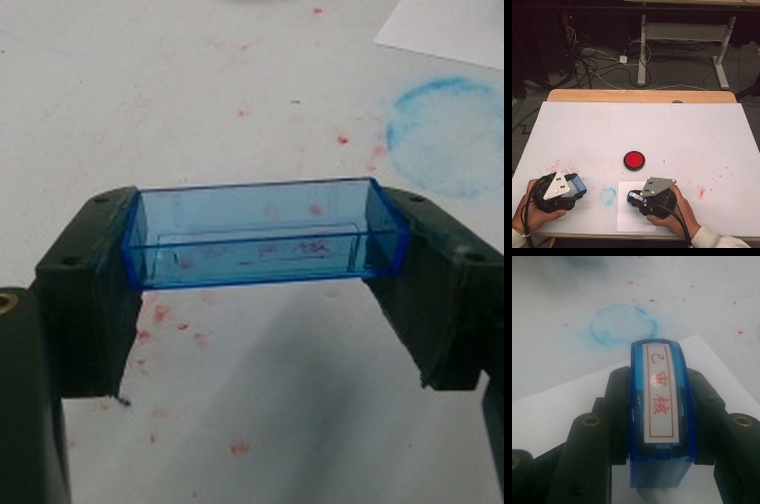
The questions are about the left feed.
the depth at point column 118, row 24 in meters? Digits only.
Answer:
0.220
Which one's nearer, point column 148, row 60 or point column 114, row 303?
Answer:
point column 114, row 303
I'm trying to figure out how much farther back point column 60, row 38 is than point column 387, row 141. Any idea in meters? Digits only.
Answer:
0.070
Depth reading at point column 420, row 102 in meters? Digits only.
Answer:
0.160
